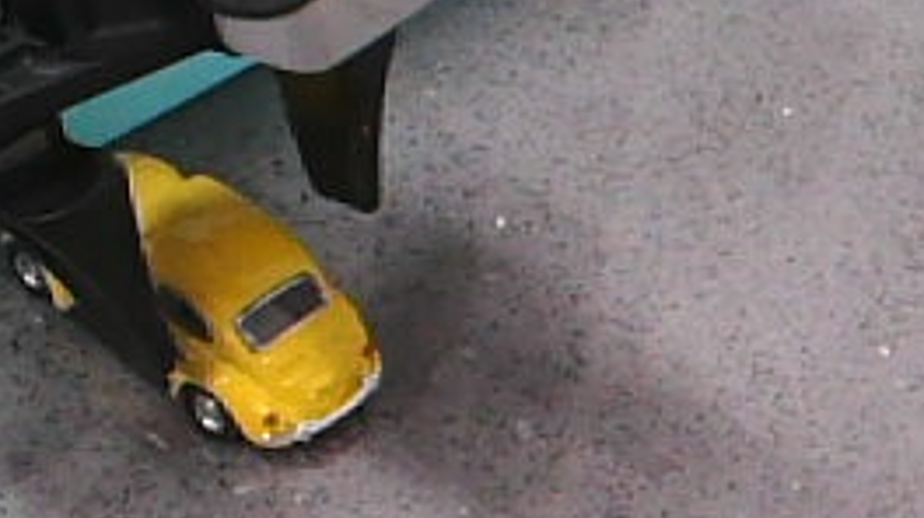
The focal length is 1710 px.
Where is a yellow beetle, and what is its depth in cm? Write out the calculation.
Position in the image: (278, 351)
Opposite edges: (236, 193), (289, 443)
Size in pixels = √((289 − 236)² + (443 − 193)²) = 256 px
Physical size ≈ 6.7 cm
Distance from the camera = focal length × physical size / size in pixels = 1710 × 6.7 / 256 = 44.8 cm
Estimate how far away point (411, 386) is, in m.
0.46
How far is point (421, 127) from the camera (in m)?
0.54
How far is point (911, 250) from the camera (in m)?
0.53
